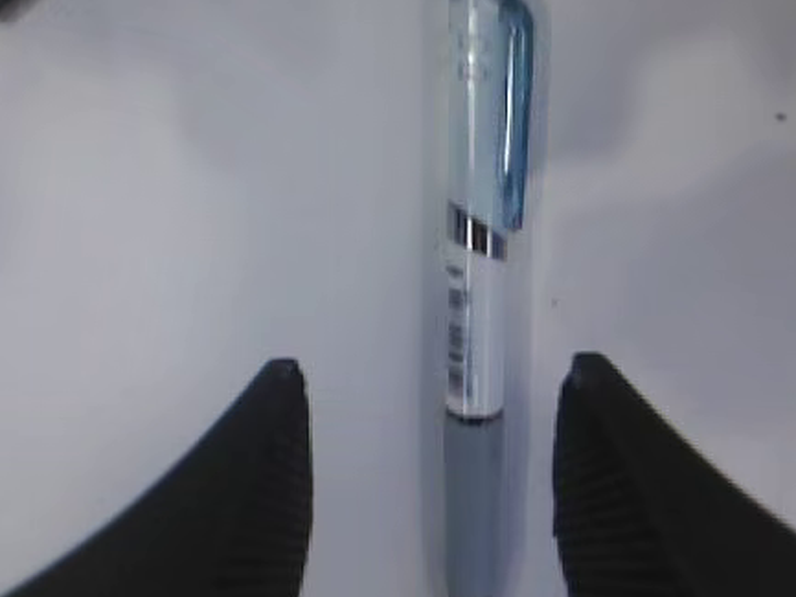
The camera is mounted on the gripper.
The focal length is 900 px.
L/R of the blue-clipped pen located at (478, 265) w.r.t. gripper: Right
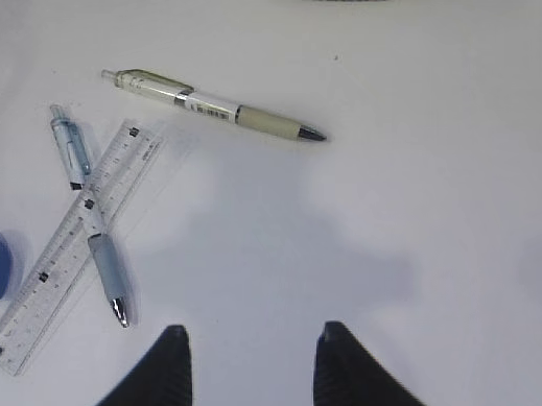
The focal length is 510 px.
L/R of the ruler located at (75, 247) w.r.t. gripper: Left
